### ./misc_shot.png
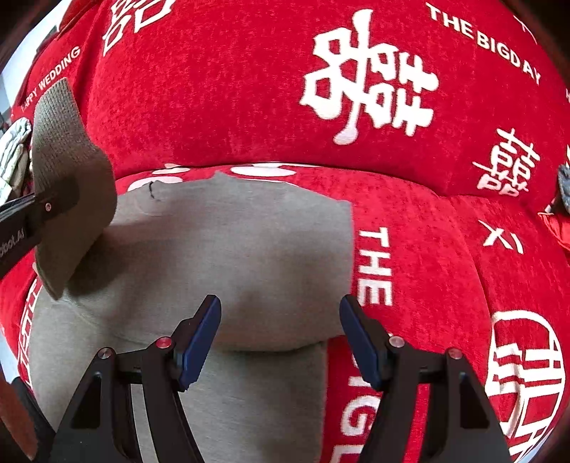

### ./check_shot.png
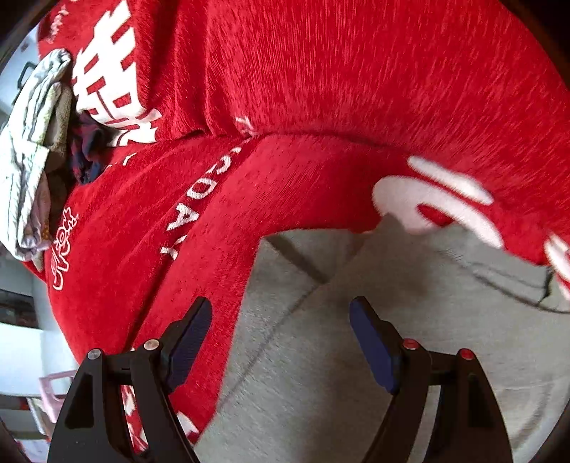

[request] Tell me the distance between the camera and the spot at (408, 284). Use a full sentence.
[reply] The depth of the spot at (408, 284) is 12.8cm.
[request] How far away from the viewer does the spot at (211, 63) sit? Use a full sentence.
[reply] From where the picture was taken, the spot at (211, 63) is about 15.1cm away.
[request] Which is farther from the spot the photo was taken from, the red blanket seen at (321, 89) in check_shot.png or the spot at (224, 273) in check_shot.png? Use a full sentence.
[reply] Of the red blanket seen at (321, 89) in check_shot.png and the spot at (224, 273) in check_shot.png, the more remote from the camera is the spot at (224, 273) in check_shot.png.
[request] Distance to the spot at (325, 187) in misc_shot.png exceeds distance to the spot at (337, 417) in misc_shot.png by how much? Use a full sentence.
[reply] The difference in camera distance, the spot at (325, 187) in misc_shot.png minus the spot at (337, 417) in misc_shot.png, is 17.4cm.
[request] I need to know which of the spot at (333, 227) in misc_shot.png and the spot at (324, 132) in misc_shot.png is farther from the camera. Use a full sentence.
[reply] Ranking the spot at (333, 227) in misc_shot.png and the spot at (324, 132) in misc_shot.png by depth, the farther comes out as the spot at (324, 132) in misc_shot.png.
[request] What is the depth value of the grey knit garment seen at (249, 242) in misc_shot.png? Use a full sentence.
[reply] The camera sees the grey knit garment seen at (249, 242) in misc_shot.png at a depth of 21.8cm.
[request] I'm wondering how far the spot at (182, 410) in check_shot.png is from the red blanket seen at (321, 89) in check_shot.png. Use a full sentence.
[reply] The direct distance between the red blanket seen at (321, 89) in check_shot.png and the spot at (182, 410) in check_shot.png works out to 29.5cm.
